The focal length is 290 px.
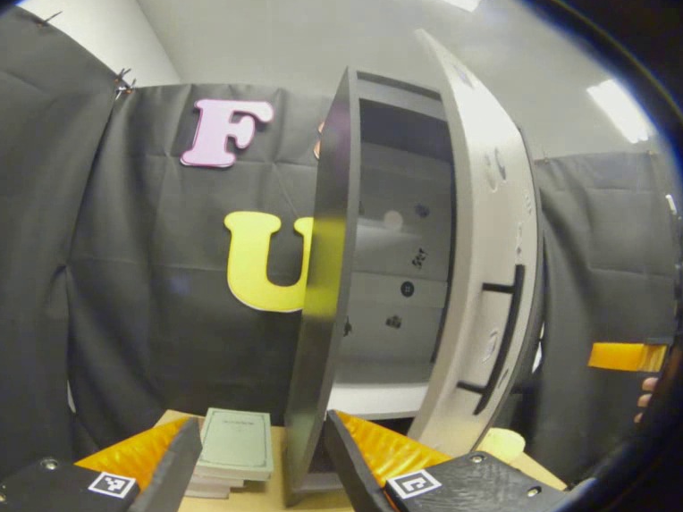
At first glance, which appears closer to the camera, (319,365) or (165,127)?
(319,365)

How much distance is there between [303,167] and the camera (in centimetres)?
92.1

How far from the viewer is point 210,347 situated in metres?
0.758

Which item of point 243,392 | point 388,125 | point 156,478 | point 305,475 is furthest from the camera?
point 243,392

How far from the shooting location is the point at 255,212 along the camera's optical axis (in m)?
0.850

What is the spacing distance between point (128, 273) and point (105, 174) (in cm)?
40.4

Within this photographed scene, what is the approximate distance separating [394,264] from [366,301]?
132mm

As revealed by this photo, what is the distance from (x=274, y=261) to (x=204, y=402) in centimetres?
58.9

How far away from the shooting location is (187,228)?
0.773m

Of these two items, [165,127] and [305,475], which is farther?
[165,127]

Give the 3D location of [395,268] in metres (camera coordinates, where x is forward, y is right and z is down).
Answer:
(0.746, 0.144, 0.035)

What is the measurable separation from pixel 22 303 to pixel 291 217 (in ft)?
2.872

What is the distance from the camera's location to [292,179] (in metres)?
0.905

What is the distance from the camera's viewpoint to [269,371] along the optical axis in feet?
2.625

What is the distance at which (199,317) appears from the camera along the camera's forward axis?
29.74 inches

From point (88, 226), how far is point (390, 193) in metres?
0.934

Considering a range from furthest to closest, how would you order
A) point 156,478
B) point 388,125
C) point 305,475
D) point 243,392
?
point 243,392 → point 388,125 → point 305,475 → point 156,478

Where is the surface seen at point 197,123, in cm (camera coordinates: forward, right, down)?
(82.9, -47.3, -55.7)

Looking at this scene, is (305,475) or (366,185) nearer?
(305,475)

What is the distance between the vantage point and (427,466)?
0.274ft

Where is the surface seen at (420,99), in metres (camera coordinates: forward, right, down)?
(0.480, 0.182, -0.349)

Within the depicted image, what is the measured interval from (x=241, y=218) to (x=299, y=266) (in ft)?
0.802

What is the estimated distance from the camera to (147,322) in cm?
71.0
